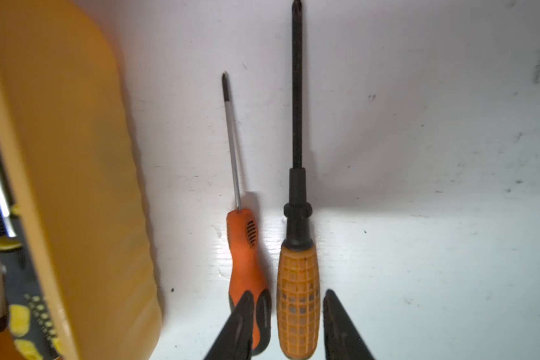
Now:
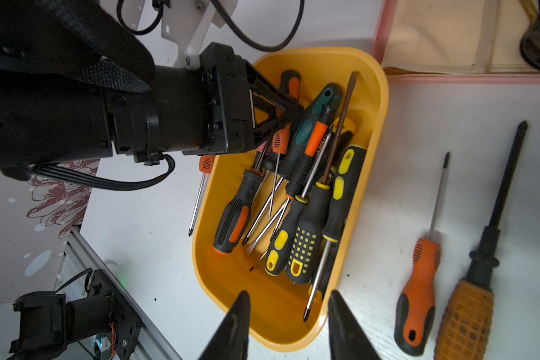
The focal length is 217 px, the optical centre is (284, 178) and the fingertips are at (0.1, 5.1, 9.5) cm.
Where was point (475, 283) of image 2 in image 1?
[293, 248]
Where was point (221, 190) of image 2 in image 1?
out of view
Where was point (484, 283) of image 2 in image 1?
[302, 243]
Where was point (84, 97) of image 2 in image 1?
out of view
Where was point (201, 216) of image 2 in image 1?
out of view
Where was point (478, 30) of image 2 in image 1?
out of view
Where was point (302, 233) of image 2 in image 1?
[36, 301]
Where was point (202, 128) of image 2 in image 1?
out of view
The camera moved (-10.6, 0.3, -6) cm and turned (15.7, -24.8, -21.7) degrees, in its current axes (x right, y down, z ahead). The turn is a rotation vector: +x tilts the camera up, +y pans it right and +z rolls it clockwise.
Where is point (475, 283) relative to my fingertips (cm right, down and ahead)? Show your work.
Match in image 1: (293, 248)
Lens distortion: small
With the camera's turn undone = (293, 248) rotated by (-15.7, 24.8, 21.7) degrees = (354, 351)
Disparity in x = 354 − 475 = -121 px
Pixels from centre = 354 − 284 = 70 px
Depth = (focal length × move right − pixels from centre × move ahead) ÷ disparity = (217 × (-10.6) − 70 × (-6)) ÷ (-121) = (-2300.2 − (-420)) ÷ (-121) = -1880.2 ÷ (-121) = 15.5 cm
Right of the camera ≈ 13.6 cm
Down from the camera ≈ 7.1 cm
Offset = (right, down, depth) − fingertips = (13.6, 7.1, 15.5) − (0.1, 5.1, 9.5) = (13.5, 2.0, 6.0) cm
Would closing now pinch that exact spot? no
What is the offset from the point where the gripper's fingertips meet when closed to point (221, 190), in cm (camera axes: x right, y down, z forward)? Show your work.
Match in image 1: out of view, so can't triangulate
Depth ≈ 25.6 cm
Right of the camera = (x − centre x) × depth ÷ focal length = (221 − 284) × 25.6 ÷ 217 = -7.4 cm
Down from the camera = (y − centre y) × depth ÷ focal length = (190 − 178) × 25.6 ÷ 217 = 1.4 cm
Offset = (right, down, depth) − fingertips = (-7.4, 1.4, 25.6) − (0.1, 5.1, 9.5) = (-7.5, -3.7, 16.1) cm
Would closing now pinch that exact spot? no
